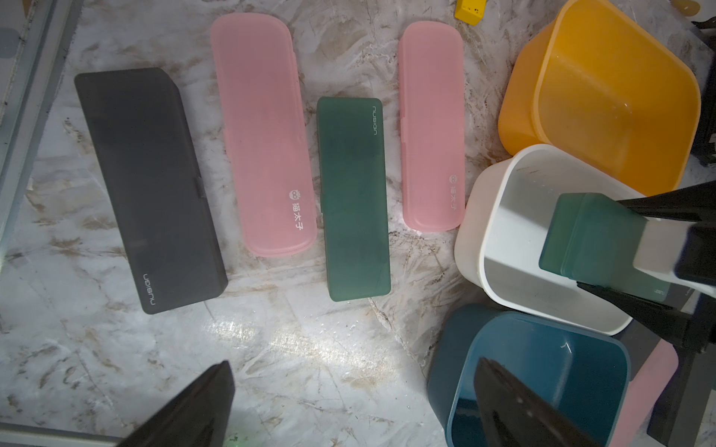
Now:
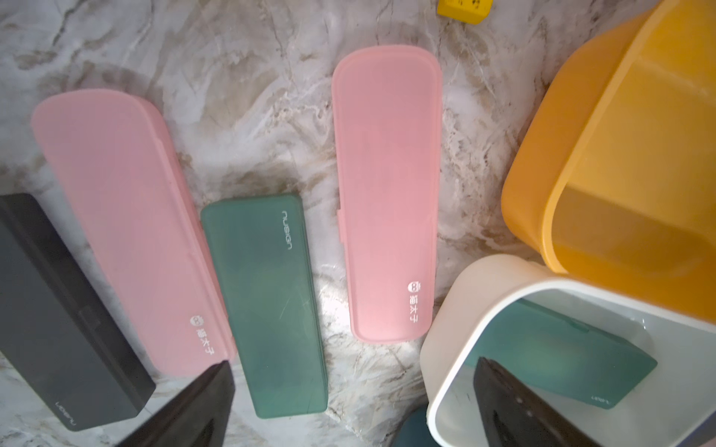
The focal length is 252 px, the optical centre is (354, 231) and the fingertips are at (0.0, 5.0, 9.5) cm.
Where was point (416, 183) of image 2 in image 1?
[452, 103]
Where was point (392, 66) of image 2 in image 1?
[436, 33]
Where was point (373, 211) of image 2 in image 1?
[426, 119]
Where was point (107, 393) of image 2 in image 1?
[197, 270]
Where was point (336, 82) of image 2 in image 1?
[404, 37]
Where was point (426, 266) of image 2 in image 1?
[460, 163]
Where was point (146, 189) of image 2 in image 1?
[278, 84]
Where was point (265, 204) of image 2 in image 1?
[360, 101]
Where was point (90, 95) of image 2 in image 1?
[256, 17]
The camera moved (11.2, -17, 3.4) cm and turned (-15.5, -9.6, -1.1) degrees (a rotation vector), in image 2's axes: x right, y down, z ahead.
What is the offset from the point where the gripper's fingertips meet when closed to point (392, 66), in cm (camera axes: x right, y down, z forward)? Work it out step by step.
In image 1: (436, 33)
Lens distortion: small, but non-square pixels can throw off triangulation
Depth: about 16.1 cm
Right of the camera: about 2.5 cm
Down from the camera: about -9.9 cm
Offset = (right, down, depth) - fingertips = (2.5, -9.9, 16.1) - (0.0, 5.0, 9.5) = (2.5, -14.9, 6.6) cm
Is that point where the fingertips would close? no
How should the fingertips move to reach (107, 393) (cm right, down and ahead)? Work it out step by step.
In image 1: (197, 270)
Lens distortion: small
With the camera's turn undone = (197, 270) rotated by (15.5, 9.6, 1.1) degrees = (251, 198)
Disparity in y = 198 - 393 = -195 px
Pixels from centre = 198 - 231 = -33 px
Depth = (focal length * move down - pixels from centre * move ahead) / disparity = (252 * (-17) - (-33) * 3.4) / (-195) = (-4284 - (-112.2)) / (-195) = -4171.8 / (-195) = 21.4 cm
Right of the camera: about -21.1 cm
Down from the camera: about 12.9 cm
Offset = (right, down, depth) - fingertips = (-21.1, 12.9, 21.4) - (0.0, 5.0, 9.5) = (-21.1, 7.9, 11.9) cm
Is that point where the fingertips would close? no
